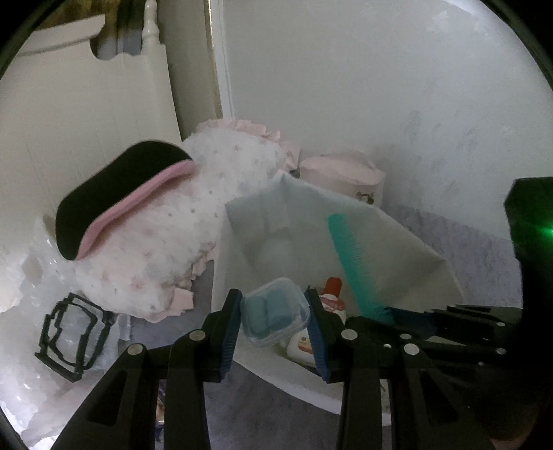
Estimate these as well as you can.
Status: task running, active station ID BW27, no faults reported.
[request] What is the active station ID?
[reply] BW27
[request] Which of these two is further from the camera: the spot at pixel (190, 291), the spot at pixel (453, 208)?
[reply] Looks like the spot at pixel (453, 208).
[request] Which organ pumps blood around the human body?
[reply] The heart
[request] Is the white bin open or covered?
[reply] Open at the top
[request] Checking: how far is the fluffy white pillow located at (162, 249) from the spot at pixel (274, 168)? Roughly is fine.
[reply] About 378 mm, straight-line.
[request] Please tell me the depth of the spot at pixel (274, 220) as seen from the camera. Roughly is fine.
[reply] 350 mm from the camera.
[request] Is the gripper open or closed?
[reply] The gripper is closed around a clear, round object.
[request] Which is the far one, the spot at pixel (147, 292) or the fluffy white pillow located at (162, 249)?
[reply] The fluffy white pillow located at (162, 249), by depth.
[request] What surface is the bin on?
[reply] A grey surface
